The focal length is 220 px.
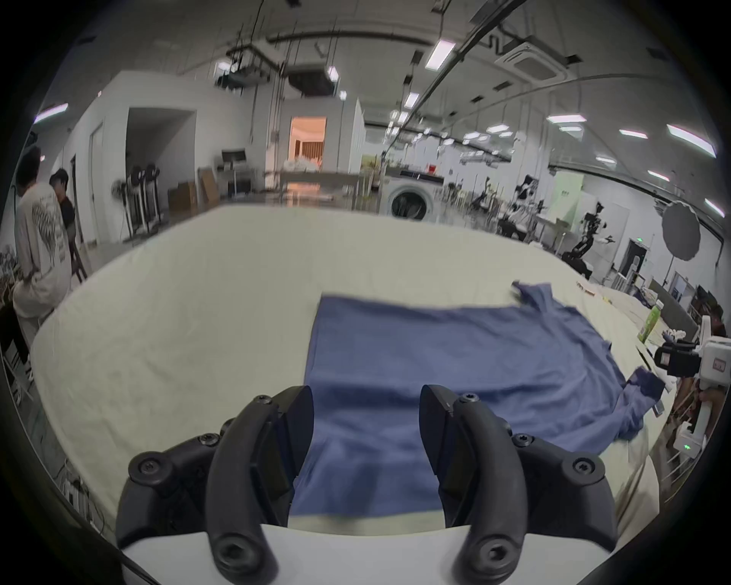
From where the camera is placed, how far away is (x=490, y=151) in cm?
613.6

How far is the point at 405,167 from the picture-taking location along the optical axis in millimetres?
1807

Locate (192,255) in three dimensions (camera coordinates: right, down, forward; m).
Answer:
(-0.447, -0.097, 0.433)

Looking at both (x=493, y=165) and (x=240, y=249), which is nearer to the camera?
(x=240, y=249)

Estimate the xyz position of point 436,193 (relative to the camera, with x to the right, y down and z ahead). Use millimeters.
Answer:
(688, -968, 1885)

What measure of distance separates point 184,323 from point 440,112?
9.37 metres

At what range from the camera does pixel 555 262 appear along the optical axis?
0.87 m

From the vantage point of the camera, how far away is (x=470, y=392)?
236 millimetres

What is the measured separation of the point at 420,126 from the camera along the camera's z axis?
6272 millimetres

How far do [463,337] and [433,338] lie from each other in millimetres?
55

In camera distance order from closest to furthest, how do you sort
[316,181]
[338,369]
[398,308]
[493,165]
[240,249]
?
1. [338,369]
2. [398,308]
3. [240,249]
4. [316,181]
5. [493,165]

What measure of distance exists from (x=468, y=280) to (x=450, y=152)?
27.295 feet

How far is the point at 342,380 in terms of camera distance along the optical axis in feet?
0.76

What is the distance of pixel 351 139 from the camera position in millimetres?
5443

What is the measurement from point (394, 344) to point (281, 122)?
7642mm

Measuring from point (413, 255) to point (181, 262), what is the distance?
1.995 feet

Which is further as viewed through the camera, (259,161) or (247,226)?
(259,161)

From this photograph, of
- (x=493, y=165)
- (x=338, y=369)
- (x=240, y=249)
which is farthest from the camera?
(x=493, y=165)

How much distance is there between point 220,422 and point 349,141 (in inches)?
280.18

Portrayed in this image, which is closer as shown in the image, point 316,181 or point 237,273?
point 237,273

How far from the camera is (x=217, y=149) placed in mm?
3829

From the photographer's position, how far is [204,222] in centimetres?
67.2

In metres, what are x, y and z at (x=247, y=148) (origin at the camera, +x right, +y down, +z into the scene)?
(-3.500, -4.252, 4.804)
